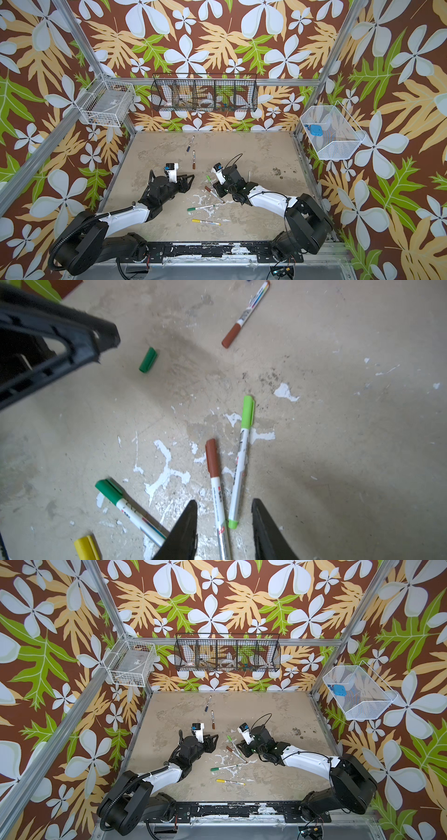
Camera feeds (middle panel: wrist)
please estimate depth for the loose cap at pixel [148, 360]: Around 257 mm.
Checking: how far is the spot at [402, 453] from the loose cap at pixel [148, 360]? I'd say 345 mm.
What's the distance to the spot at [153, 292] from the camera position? 330 mm or so.
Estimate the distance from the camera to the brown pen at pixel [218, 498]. 172 mm or so.
